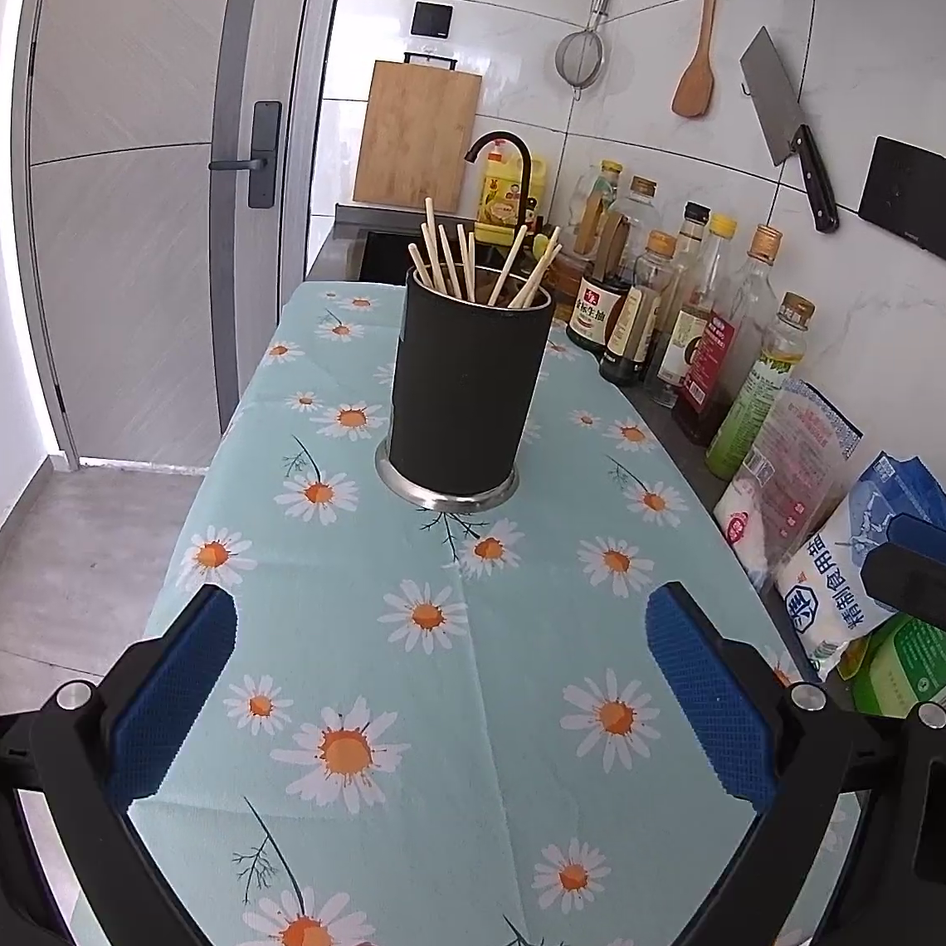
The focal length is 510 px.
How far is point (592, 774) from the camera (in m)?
0.230
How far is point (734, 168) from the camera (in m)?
0.510
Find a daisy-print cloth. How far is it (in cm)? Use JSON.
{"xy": [443, 754], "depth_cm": 23.4}
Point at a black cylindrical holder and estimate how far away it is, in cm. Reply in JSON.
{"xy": [466, 361], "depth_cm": 32.8}
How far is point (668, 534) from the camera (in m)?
0.404
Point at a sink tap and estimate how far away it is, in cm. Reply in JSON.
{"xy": [494, 136], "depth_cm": 91.1}
